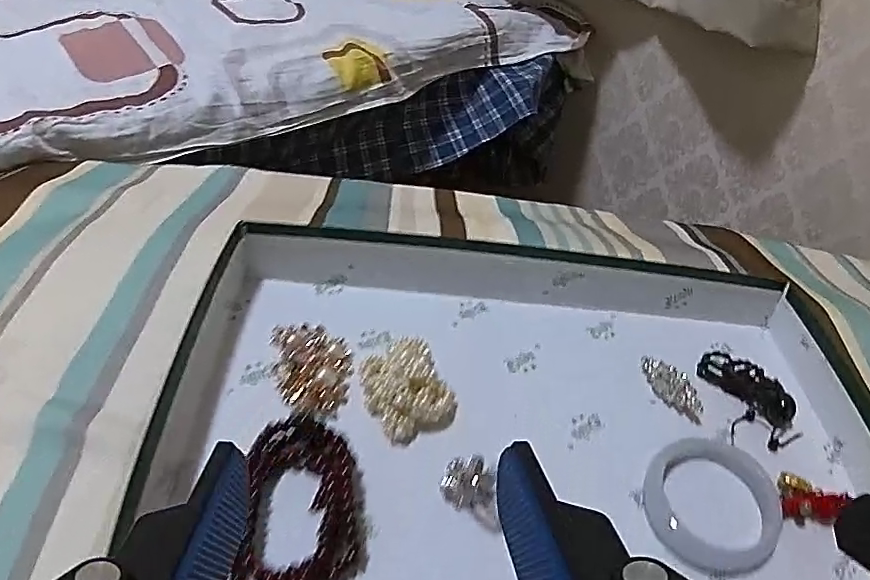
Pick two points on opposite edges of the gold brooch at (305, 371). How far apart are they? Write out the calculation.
Real size ≈ 3.6 cm
Opposite edges: (273, 371), (352, 371)
Size in pixels = 352 - 273 = 79 px
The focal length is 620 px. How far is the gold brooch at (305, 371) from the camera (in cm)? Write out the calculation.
Depth = focal length · real size / size in pixels = 620 · 3.6 / 79 = 28.3 cm
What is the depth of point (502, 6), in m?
0.900
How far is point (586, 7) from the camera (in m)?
0.905
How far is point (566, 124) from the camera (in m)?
1.042
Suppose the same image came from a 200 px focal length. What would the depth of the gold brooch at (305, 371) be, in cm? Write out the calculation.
Depth = focal length · real size / size in pixels = 200 · 3.6 / 79 = 9.1 cm
